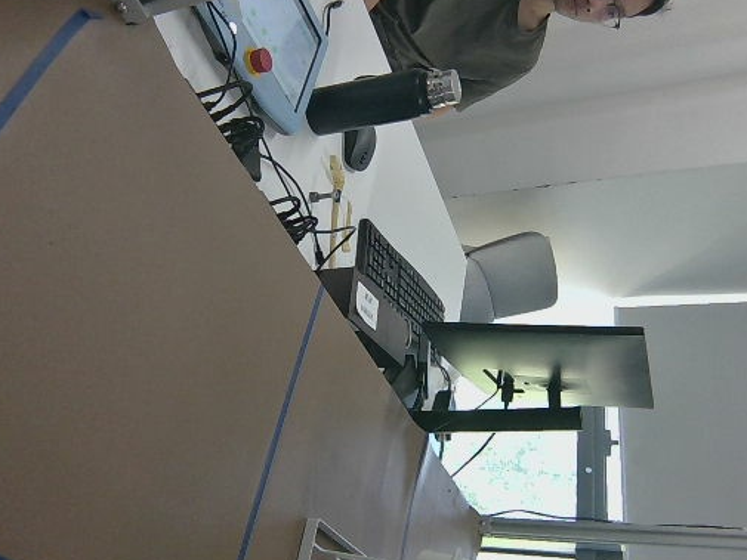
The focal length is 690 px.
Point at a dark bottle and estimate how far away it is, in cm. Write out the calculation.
Location: (397, 96)
Opposite edges: (378, 76), (387, 122)
Size in pixels = √((387 − 378)² + (122 − 76)²) = 47 px
Actual size ≈ 6.7 cm
Depth = focal length × actual size / size in pixels = 690 × 6.7 / 47 = 98.4 cm
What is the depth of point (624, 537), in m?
1.261
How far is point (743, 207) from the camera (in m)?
2.255
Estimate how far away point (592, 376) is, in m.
1.122
